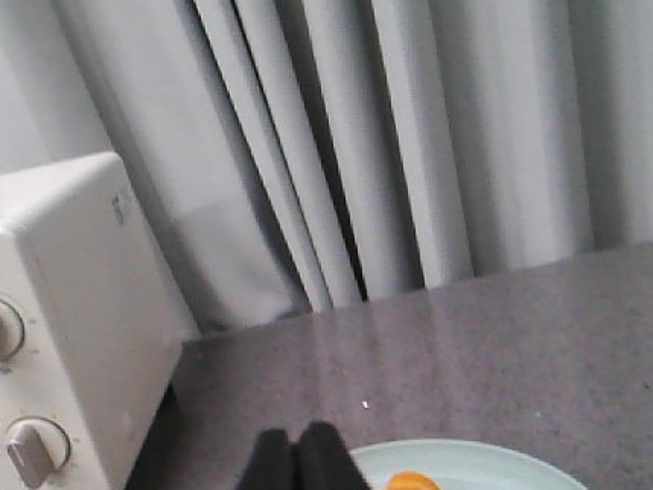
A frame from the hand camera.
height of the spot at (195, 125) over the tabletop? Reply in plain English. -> It's 7.7 inches up.
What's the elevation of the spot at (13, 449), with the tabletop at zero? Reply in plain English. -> It's 3.5 inches up.
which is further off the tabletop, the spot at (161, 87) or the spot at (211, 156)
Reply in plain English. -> It's the spot at (161, 87).
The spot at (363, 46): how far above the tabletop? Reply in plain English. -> Its height is 8.9 inches.
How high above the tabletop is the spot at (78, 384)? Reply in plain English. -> Its height is 4.2 inches.
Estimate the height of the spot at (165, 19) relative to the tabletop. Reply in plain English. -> It's 11.3 inches up.
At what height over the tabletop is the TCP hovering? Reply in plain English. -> I'd estimate 7.9 inches.
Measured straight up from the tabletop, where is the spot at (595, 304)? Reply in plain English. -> It's 0.0 inches up.
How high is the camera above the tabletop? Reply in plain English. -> It's 10.6 inches up.
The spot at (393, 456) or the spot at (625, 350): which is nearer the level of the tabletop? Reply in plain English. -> It's the spot at (625, 350).
